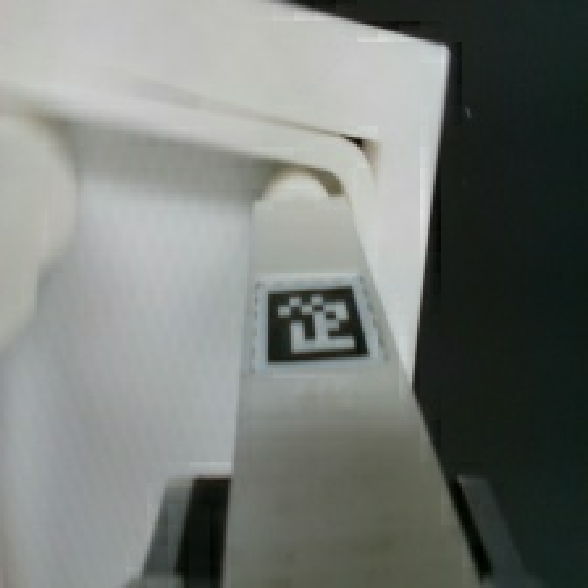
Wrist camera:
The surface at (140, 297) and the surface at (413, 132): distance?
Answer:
The surface at (413, 132) lies at a distance from the surface at (140, 297) of about 4.5 inches.
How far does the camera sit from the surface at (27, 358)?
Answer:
From where the picture was taken, the surface at (27, 358) is about 6.8 inches away.
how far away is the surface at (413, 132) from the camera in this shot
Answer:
Looking through the camera, the surface at (413, 132) is about 5.5 inches away.
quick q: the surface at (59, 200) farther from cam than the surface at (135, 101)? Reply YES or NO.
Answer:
YES
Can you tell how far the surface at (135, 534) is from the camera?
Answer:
The distance between the lens and the surface at (135, 534) is 7.4 inches.
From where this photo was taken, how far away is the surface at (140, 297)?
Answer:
From the viewpoint of this photo, the surface at (140, 297) is 6.8 inches away.
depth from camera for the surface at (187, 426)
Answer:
The distance from the camera to the surface at (187, 426) is 7.2 inches.
